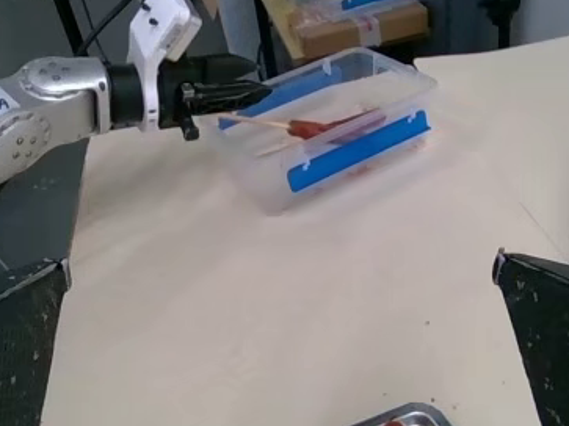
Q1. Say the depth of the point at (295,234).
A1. 52.4 cm

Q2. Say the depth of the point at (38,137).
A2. 46.6 cm

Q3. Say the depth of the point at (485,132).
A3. 61.0 cm

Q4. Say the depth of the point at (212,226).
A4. 54.2 cm

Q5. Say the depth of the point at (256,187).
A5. 54.9 cm

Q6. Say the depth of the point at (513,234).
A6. 49.2 cm

